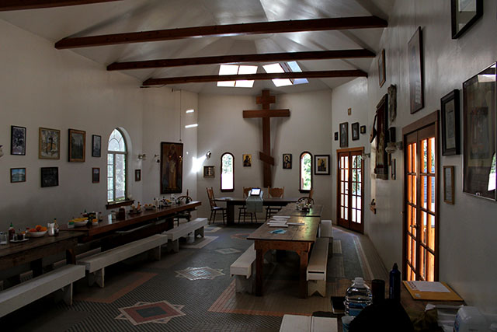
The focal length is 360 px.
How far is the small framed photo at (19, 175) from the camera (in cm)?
642.6
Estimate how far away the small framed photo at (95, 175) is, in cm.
873.4
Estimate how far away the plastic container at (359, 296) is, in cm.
239.5
